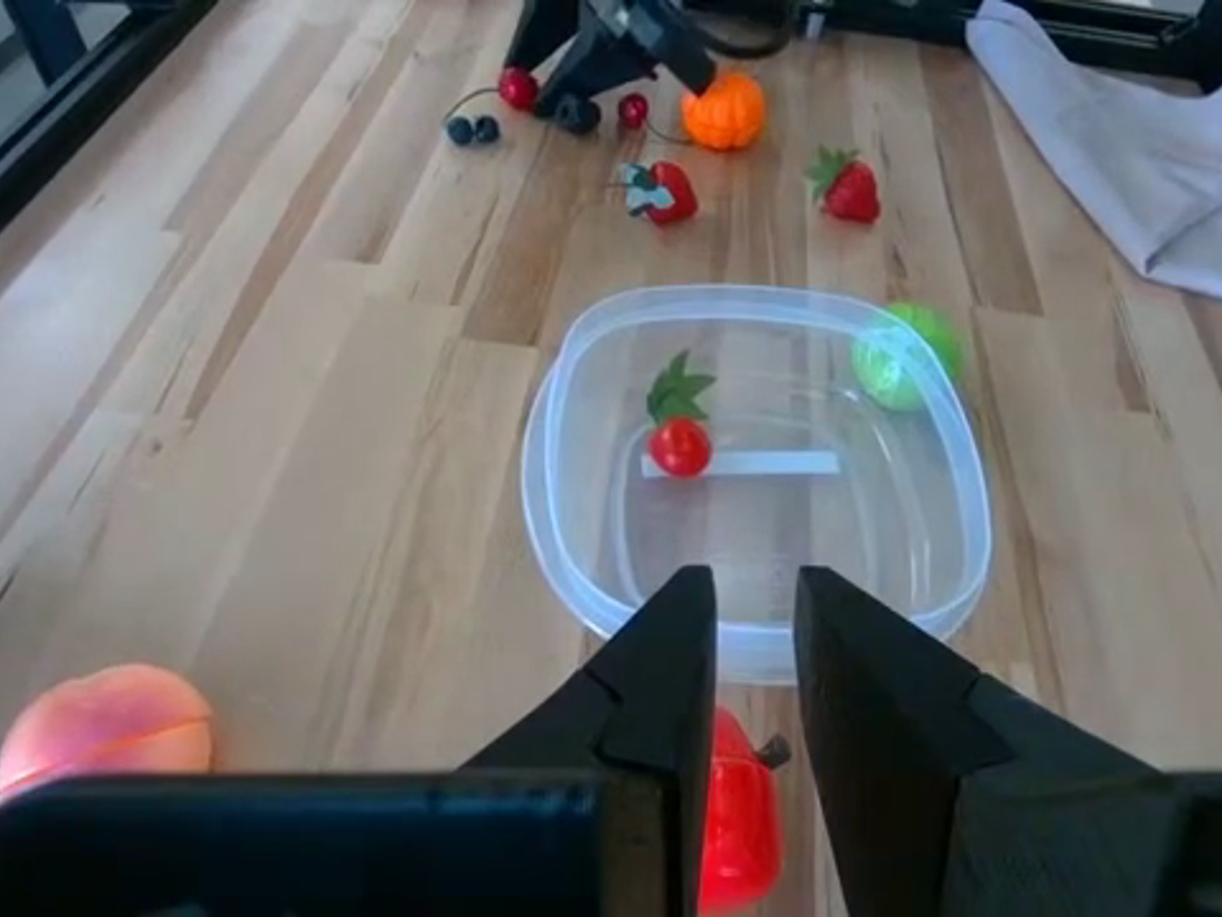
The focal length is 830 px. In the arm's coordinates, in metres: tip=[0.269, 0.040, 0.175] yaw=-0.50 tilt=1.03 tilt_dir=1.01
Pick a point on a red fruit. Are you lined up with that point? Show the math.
Red fruit: pixel (739, 821)
Going straight down, the gripper lands at: (669, 907)
Offset right in the picture ≈ 0.018 m
Offset up in the picture ≈ 0.019 m
Picture right, in the arm's axes = (cos(yaw), sin(yaw)) = (cos(-0.50), sin(-0.50)) = (0.878, -0.479)
Picture up, in the arm's axes = (-sin(yaw), cos(yaw)) = (0.479, 0.878)
Move = offset right * picture right + offset up * picture up = 0.018 * (0.878, -0.479) + 0.019 * (0.479, 0.878) = (0.025, 0.008) m
Target = tip + move = (0.269, 0.040) + (0.025, 0.008) = (0.294, 0.048) m
Distance to move = sqrt(0.025^2 + 0.008^2) = 0.026 m
Lined up (within 0.02 m)? 0.026 >= 0.02, so no
